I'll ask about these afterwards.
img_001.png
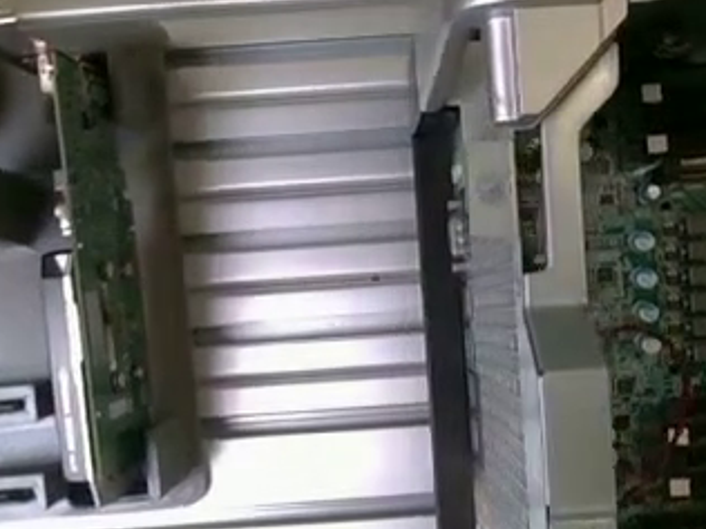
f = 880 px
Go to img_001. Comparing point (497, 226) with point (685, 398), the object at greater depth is point (685, 398).
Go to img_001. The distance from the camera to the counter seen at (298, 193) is 37.8 cm.
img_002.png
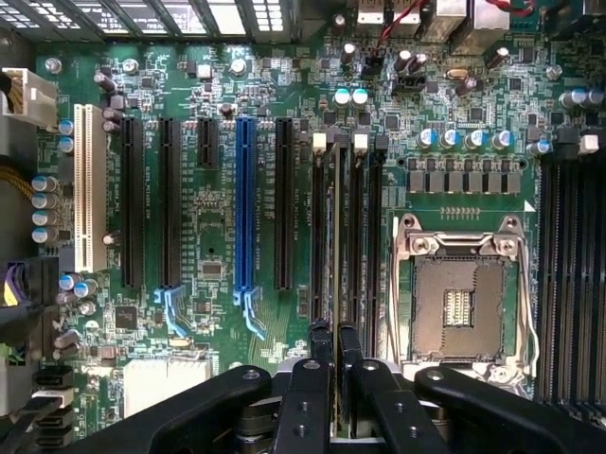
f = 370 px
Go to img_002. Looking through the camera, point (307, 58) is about 20.1 cm away.
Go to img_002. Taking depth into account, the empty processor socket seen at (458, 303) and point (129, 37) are 22.7 cm apart.
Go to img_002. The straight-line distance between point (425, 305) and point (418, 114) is 10.4 cm.
